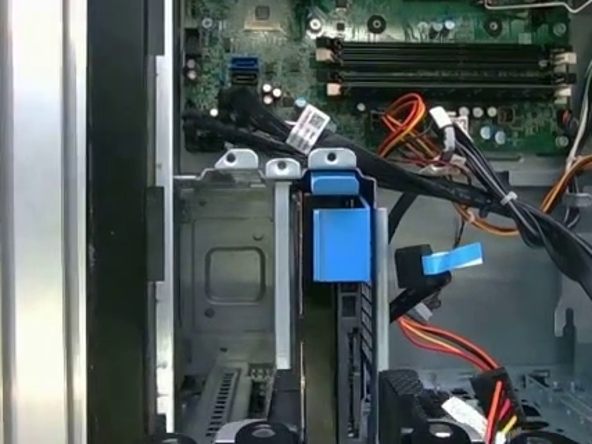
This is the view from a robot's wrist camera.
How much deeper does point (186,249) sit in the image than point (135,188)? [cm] 17.2 centimeters.
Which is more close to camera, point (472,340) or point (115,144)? Pretty sure it's point (115,144).
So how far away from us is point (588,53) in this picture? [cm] 34.9 centimeters or so.
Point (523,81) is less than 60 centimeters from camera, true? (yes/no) Yes.
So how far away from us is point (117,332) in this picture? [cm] Close to 18.1 centimeters.
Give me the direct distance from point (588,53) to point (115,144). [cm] The distance is about 31.6 centimeters.
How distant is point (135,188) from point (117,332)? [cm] It's about 4.7 centimeters.
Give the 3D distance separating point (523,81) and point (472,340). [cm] It comes to 17.0 centimeters.
